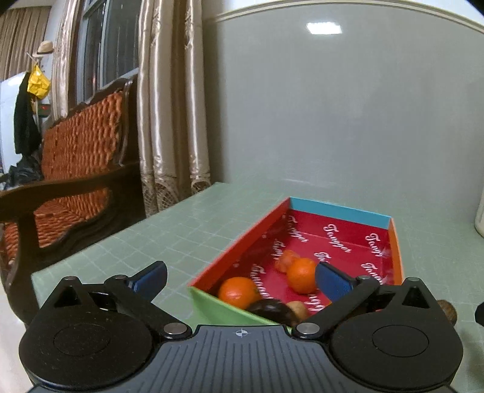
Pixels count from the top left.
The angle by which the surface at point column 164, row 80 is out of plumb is 2 deg.
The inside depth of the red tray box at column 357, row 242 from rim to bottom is 5.4 centimetres.
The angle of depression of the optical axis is 19 deg.
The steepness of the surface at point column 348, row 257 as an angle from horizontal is 1 deg.
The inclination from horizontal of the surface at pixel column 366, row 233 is 88 deg.
